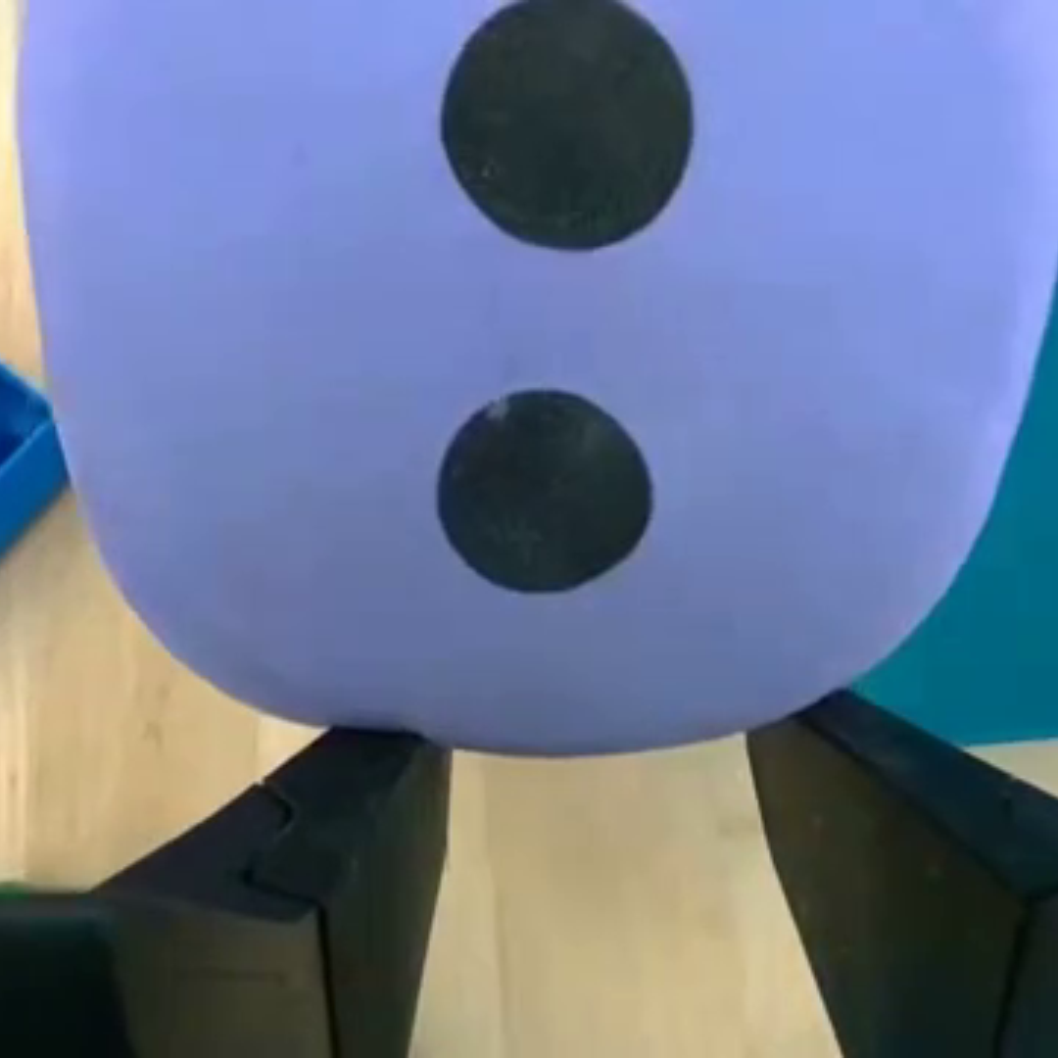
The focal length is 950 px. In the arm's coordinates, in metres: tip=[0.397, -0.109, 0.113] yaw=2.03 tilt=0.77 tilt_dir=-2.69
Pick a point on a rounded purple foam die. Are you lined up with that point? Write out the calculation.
Rounded purple foam die: pixel (548, 283)
Spot straight below the gripper: (595, 695)
Offset right in the image ≈ -0.008 m
Offset up in the image ≈ 0.018 m
Image right, in the arm's axes = (cos(yaw), sin(yaw)) = (cos(2.03), sin(2.03)) = (-0.443, 0.896)
Image up, in the arm's axes = (-sin(yaw), cos(yaw)) = (-0.896, -0.443)
Move = offset right * image right + offset up * image up = -0.008 * (-0.443, 0.896) + 0.018 * (-0.896, -0.443) = (-0.013, -0.015) m
Target = tip + move = (0.397, -0.109) + (-0.013, -0.015) = (0.384, -0.124) m
Length of the move = sqrt((-0.013)^2 + (-0.015)^2) = 0.01985 m
Lined up (within 0.02 m)? 0.01985 < 0.02, so yes
